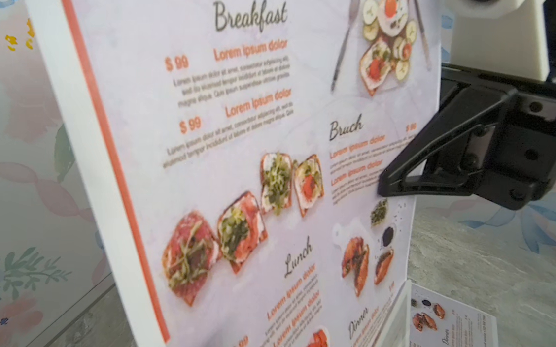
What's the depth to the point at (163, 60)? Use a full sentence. The point at (163, 60) lies at roughly 8.7 cm from the camera.
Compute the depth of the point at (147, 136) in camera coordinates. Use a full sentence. From the viewpoint of this photo, the point at (147, 136) is 8.4 cm away.
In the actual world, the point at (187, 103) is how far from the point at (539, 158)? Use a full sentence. Going straight from the point at (187, 103) to the point at (539, 158) covers 22.7 cm.
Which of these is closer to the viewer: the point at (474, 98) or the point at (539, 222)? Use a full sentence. The nearer to the camera, of the point at (474, 98) and the point at (539, 222), is the point at (474, 98).
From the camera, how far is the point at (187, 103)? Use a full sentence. The image puts the point at (187, 103) at a depth of 9.5 cm.
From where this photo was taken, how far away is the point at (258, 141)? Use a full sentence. By my estimate, the point at (258, 141) is 12.3 cm from the camera.
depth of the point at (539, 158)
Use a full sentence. The point at (539, 158) is at a depth of 23.5 cm.
